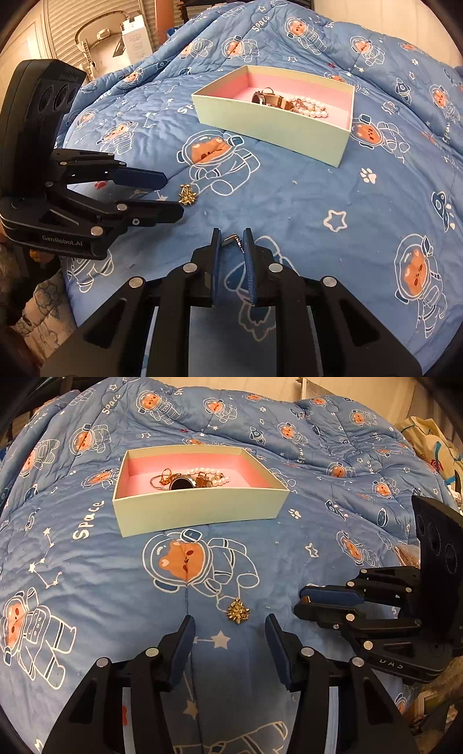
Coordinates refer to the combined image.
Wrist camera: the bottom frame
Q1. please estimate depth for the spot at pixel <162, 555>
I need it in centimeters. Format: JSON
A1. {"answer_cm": 15.5}

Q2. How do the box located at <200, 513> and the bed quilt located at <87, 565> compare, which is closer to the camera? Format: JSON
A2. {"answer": "bed quilt"}

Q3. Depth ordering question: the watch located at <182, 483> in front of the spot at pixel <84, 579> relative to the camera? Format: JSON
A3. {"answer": false}

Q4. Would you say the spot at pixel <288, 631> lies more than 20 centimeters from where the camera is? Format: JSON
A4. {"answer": false}

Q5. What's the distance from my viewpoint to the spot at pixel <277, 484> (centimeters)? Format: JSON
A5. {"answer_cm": 21.1}

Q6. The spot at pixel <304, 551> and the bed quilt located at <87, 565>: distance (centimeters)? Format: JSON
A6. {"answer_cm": 23.4}

